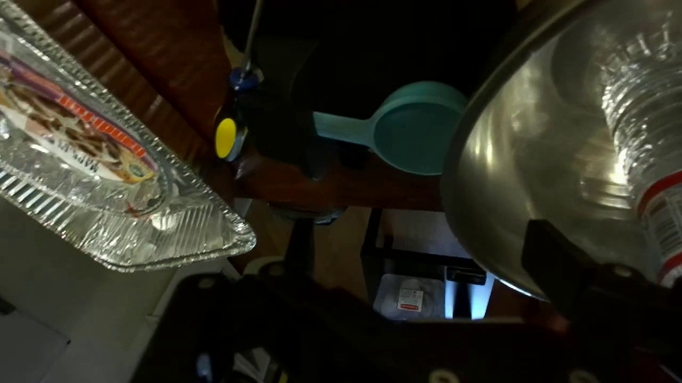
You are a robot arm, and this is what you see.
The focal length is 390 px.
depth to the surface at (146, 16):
11.2 in.
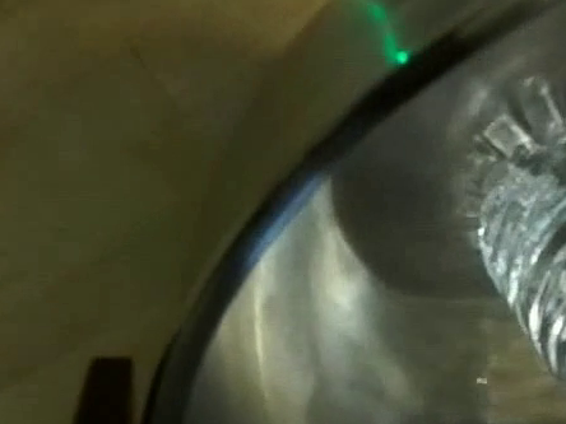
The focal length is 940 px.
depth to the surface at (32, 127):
9.8 in.
